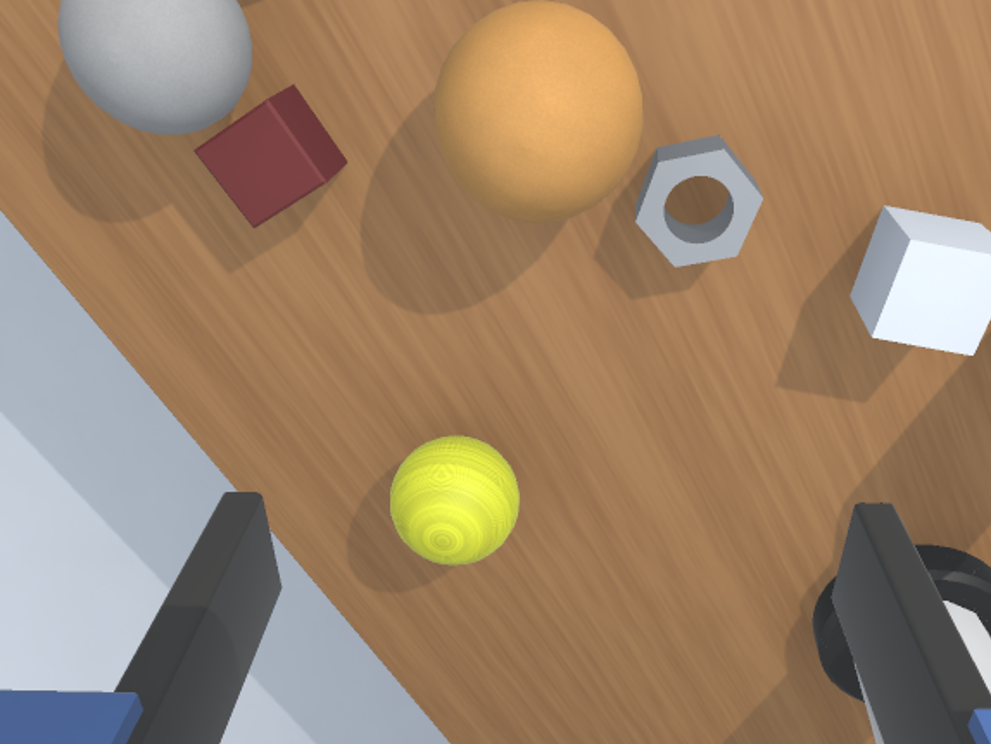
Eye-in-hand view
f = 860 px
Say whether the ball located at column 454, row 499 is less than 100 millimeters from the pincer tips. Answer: No.
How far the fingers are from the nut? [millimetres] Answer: The nut sits 224 millimeters from the gripper's fingertips.
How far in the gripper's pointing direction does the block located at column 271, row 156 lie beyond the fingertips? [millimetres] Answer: The approach depth from the fingertips to the block located at column 271, row 156 is about 210 millimeters.
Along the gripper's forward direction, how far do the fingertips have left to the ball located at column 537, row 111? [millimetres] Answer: For the fingertips to be even with the ball located at column 537, row 111, the arm must advance 166 millimeters.
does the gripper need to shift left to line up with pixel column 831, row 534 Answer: No.
